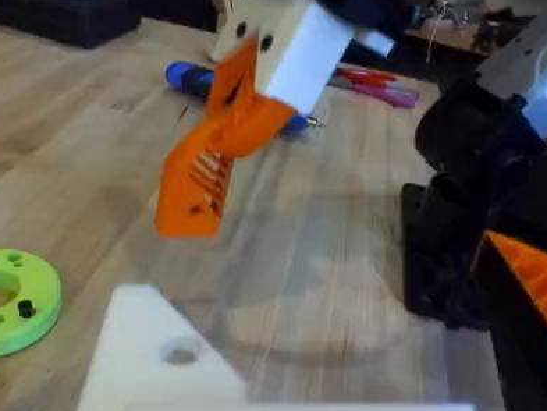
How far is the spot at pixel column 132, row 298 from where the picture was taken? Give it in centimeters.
12 centimeters.
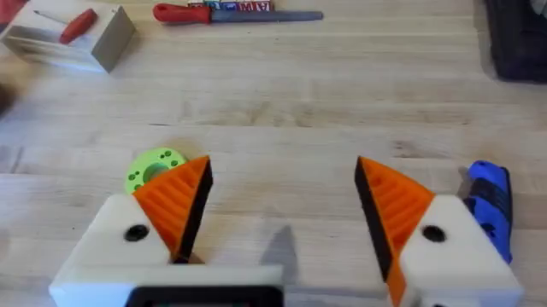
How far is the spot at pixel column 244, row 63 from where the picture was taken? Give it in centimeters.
53 centimeters.
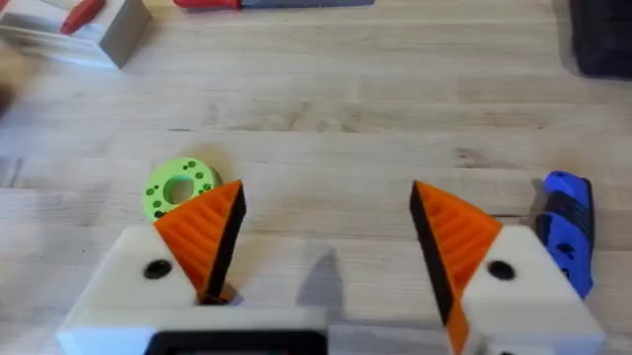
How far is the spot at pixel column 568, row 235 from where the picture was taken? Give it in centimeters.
35 centimeters.
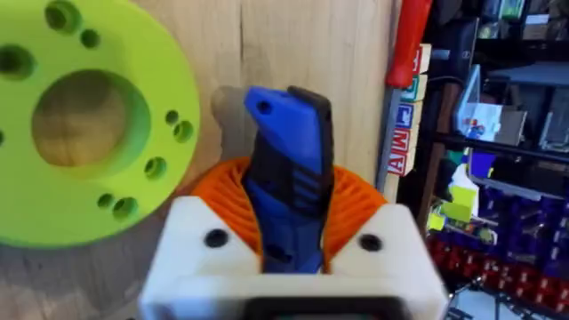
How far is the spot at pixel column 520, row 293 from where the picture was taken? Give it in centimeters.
234 centimeters.
